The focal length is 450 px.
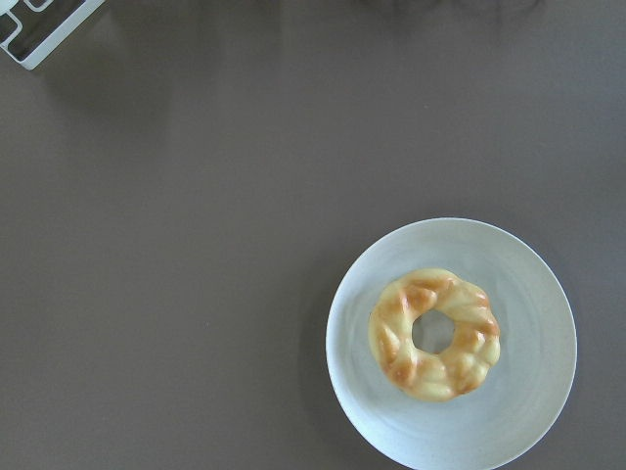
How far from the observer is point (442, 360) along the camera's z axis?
35.5 centimetres

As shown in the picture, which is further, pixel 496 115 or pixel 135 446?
pixel 496 115

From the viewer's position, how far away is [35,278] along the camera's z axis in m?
0.38

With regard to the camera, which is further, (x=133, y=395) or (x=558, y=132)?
(x=558, y=132)

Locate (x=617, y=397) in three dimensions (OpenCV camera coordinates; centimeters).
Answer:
(25.6, 13.4, 38.0)

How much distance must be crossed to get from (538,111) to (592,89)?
55 mm

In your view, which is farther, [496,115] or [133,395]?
[496,115]

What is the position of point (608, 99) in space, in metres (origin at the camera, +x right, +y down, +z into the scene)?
(0.265, -0.124, 0.406)

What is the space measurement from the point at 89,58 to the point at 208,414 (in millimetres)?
324

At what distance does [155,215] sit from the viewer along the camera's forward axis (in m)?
0.39

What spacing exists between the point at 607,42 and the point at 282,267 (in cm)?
35.8

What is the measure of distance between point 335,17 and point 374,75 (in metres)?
0.07

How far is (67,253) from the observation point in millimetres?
382

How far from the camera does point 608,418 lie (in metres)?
0.38

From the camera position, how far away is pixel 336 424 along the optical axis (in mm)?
373

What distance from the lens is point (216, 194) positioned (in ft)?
1.28

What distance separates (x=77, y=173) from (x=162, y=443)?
9.29 inches

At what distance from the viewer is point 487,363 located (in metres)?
0.35

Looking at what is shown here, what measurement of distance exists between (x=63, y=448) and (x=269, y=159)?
292 millimetres

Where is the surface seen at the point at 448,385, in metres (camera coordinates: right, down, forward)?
(0.104, 0.113, 0.350)

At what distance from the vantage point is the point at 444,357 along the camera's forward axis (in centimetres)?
35.7
